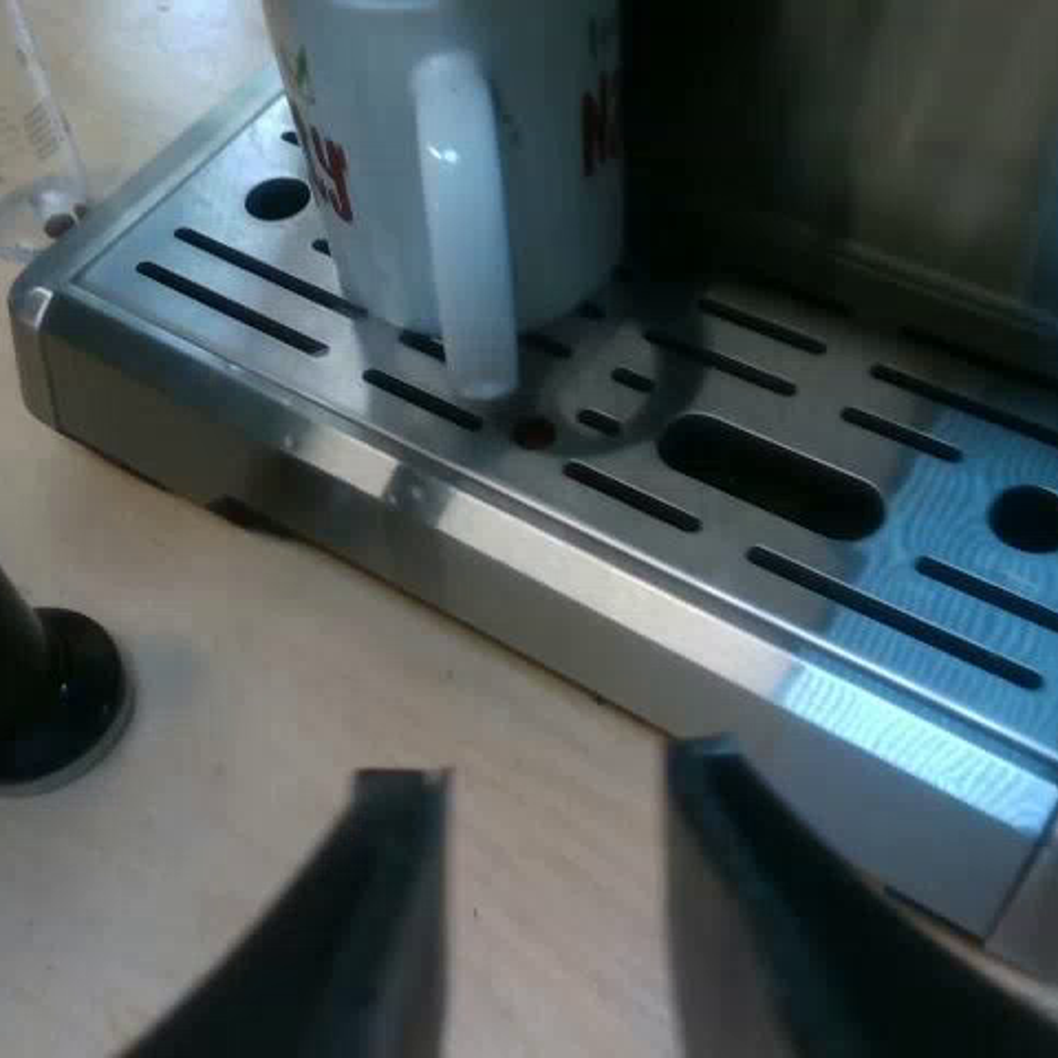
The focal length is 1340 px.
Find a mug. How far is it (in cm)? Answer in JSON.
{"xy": [457, 122], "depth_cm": 26.8}
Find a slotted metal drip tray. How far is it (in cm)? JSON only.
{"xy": [946, 530], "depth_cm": 30.3}
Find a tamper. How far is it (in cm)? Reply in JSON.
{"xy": [27, 704], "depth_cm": 33.5}
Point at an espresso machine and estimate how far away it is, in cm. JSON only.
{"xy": [840, 494], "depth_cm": 31.6}
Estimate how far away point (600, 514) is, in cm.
31.3
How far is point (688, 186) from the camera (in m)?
0.371
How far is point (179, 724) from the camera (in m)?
0.350
